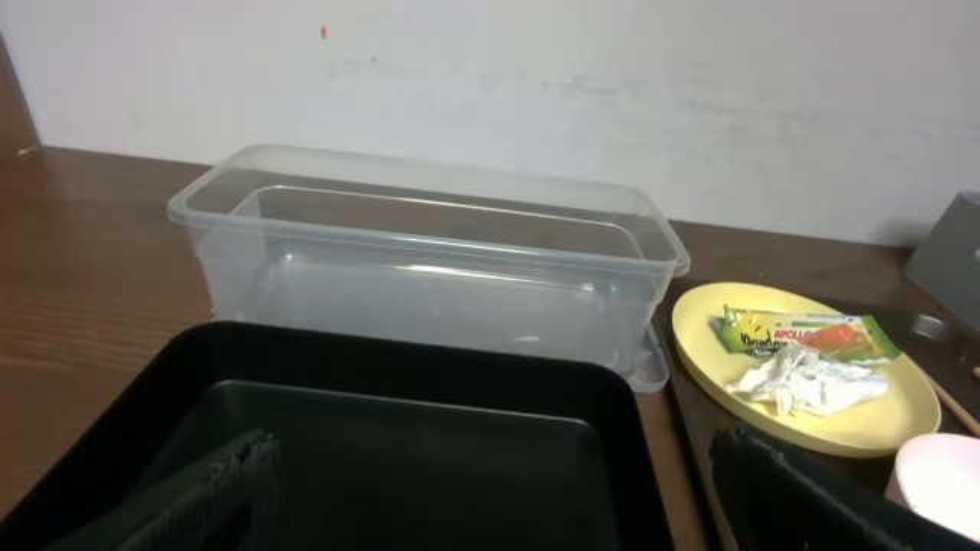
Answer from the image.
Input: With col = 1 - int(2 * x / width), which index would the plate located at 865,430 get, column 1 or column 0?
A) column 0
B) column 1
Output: A
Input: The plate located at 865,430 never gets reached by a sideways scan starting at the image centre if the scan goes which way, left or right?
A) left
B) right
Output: A
